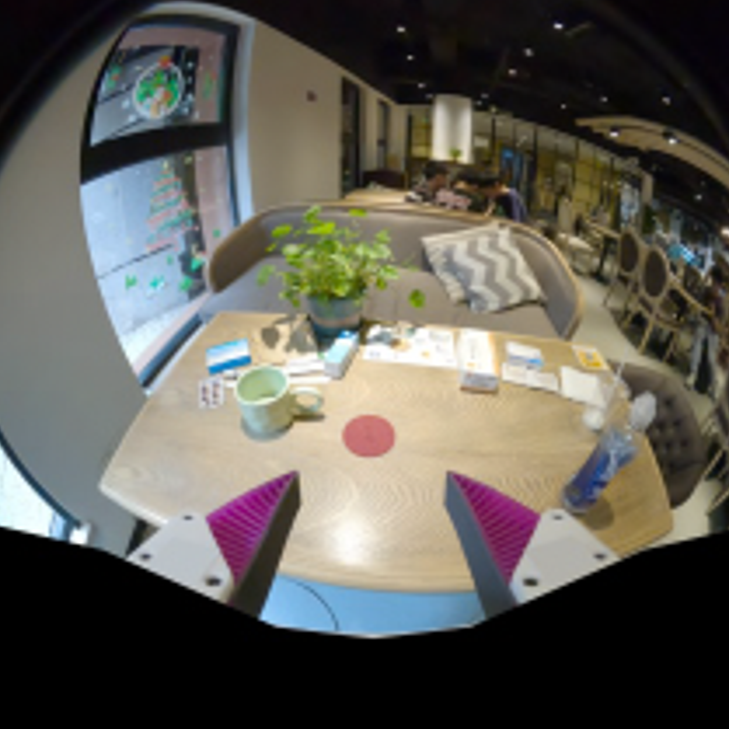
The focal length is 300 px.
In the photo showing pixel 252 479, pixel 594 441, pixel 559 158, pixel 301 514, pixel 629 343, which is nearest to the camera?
pixel 301 514

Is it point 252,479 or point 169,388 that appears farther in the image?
point 169,388

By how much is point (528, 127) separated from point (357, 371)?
21.435 feet

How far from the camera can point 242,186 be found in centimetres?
159.8

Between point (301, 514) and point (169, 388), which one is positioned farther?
point (169, 388)

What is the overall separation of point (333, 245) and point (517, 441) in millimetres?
530

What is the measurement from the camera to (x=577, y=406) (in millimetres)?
553

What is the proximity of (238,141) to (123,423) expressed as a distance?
170.4 cm

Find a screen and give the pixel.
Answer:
[151,92]

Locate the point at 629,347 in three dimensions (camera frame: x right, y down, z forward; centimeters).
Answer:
(245.8, -15.4, 200.1)

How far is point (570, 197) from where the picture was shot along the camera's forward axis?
4.42 metres

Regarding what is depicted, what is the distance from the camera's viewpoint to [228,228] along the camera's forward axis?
1688mm

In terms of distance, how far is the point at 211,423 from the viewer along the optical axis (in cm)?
52.4

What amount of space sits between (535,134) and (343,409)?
21.784 ft

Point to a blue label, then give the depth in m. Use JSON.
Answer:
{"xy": [601, 455], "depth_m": 0.330}

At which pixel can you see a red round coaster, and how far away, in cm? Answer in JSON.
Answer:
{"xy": [367, 434], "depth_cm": 52.0}

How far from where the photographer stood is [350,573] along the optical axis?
33.3 centimetres

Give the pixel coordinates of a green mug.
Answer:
[266, 402]

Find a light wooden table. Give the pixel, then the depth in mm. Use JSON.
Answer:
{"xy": [395, 490], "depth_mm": 436}

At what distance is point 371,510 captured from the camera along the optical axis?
409mm

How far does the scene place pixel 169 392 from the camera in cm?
58.1

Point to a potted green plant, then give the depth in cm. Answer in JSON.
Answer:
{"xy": [326, 266], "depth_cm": 60.7}

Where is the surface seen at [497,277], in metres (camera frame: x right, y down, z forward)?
(0.610, -0.403, 1.275)
